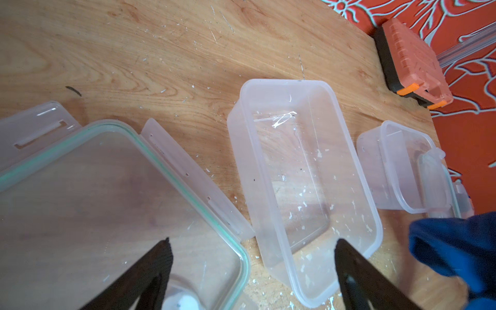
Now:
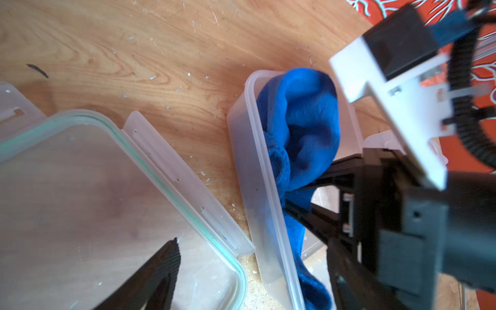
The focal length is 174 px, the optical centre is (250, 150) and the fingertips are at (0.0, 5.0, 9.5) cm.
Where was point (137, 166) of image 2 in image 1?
[153, 164]
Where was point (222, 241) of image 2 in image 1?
[227, 228]
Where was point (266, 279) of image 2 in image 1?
[268, 263]
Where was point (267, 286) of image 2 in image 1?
[269, 269]
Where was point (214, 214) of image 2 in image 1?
[218, 203]
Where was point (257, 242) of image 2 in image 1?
[257, 229]
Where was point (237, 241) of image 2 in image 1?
[239, 227]
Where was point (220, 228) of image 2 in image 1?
[224, 215]
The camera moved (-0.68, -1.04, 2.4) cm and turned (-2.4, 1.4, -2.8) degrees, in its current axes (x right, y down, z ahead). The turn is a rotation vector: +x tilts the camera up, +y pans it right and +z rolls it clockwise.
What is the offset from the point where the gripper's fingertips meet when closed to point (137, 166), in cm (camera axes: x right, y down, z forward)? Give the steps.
Match in image 1: (153, 164)
Lens distortion: small
Without the rotation = (153, 164) rotated by (2.4, -1.4, 2.8) degrees = (147, 152)
Shift in y = 152 - 166 = -14 px
Pixels from centre = 152 - 150 = 2 px
Depth = (focal length * move down - pixels from centre * move ahead) / shift = (174 * (-1.04) - 2 * 2.4) / (-14) = (-180.96 - 4.8) / (-14) = -185.76 / (-14) = 13.3 cm
Right of the camera = (x - centre x) * depth / focal length = (137 - 250) * 13.3 / 174 = -8.6 cm
Down from the camera = (y - centre y) * depth / focal length = (166 - 150) * 13.3 / 174 = 1.2 cm
Offset = (right, down, depth) - fingertips = (-8.6, 1.2, 13.3) - (0.0, 5.0, 9.5) = (-8.6, -3.8, 3.8) cm
Is that point where the fingertips would close? no
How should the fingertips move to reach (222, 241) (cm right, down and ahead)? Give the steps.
Match in image 1: (227, 228)
Lens distortion: small
Without the rotation = (227, 228) rotated by (2.4, -1.4, 2.8) degrees = (220, 218)
Shift in y = 218 - 241 = -23 px
Pixels from centre = 218 - 150 = 68 px
Depth = (focal length * move down - pixels from centre * move ahead) / shift = (174 * (-1.04) - 68 * 2.4) / (-23) = (-180.96 - 163.2) / (-23) = -344.16 / (-23) = 15.0 cm
Right of the camera ≈ -2.4 cm
Down from the camera ≈ 7.4 cm
Offset = (right, down, depth) - fingertips = (-2.4, 7.4, 15.0) - (0.0, 5.0, 9.5) = (-2.4, 2.4, 5.5) cm
Is that point where the fingertips would close? no
